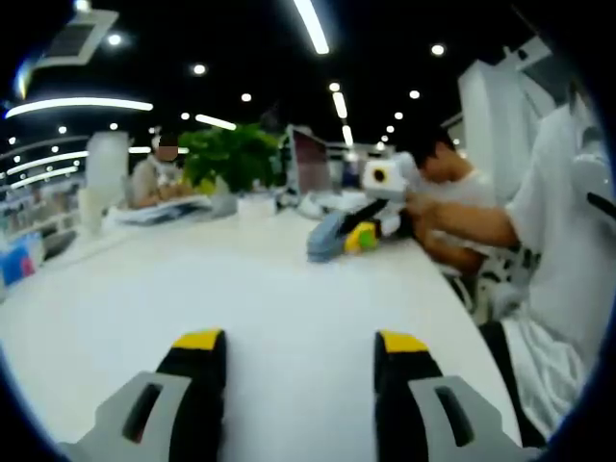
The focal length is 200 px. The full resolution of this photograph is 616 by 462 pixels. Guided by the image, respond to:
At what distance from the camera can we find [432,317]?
13.6cm

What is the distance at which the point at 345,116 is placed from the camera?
4.758 meters

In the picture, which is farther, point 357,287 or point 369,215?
point 369,215

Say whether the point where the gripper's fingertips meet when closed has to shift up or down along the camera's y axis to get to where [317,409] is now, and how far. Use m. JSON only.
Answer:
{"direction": "down", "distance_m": 0.030}

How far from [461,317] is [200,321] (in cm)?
20.9

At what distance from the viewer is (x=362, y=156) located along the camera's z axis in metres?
5.204

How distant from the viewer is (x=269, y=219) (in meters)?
0.469

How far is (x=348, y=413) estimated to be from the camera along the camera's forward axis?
6.9cm

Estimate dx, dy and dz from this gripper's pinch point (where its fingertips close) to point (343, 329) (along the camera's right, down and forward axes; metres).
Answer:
(0.027, 0.012, 0.007)

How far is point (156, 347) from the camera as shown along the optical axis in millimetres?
93

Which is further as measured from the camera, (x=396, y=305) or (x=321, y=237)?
(x=321, y=237)

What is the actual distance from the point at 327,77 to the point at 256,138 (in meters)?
3.766

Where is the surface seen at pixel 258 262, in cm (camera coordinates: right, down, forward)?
(-6.0, 2.8, 24.0)

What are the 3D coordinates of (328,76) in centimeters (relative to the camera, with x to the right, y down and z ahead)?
(38.2, -304.9, 296.1)

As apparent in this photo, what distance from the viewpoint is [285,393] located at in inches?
3.20

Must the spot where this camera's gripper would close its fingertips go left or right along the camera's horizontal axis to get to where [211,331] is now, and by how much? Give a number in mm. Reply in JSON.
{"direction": "left", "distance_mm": 53}

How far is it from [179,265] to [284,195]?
459mm

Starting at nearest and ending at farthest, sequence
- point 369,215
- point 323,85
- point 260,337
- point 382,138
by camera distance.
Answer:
point 260,337, point 369,215, point 323,85, point 382,138

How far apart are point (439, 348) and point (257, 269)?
192 millimetres

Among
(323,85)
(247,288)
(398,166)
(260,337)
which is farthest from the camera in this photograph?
(323,85)

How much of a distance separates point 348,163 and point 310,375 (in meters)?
5.751

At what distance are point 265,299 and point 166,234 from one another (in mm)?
317

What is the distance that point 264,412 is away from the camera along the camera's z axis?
6.9 centimetres

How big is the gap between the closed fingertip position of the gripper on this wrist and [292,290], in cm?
6.0

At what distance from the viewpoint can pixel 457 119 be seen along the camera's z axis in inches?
122.46

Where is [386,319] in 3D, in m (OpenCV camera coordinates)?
(0.059, 0.061, 0.140)

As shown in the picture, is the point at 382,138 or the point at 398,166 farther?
the point at 382,138
